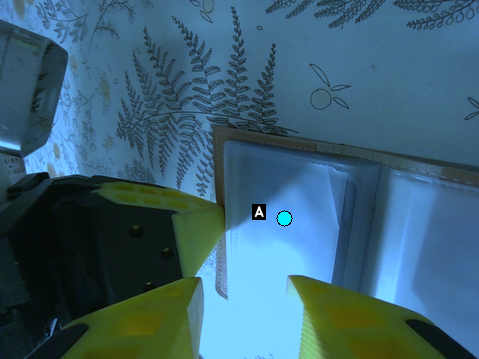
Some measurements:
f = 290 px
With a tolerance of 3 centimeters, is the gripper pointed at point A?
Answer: yes
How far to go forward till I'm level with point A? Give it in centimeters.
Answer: 3.7 centimeters
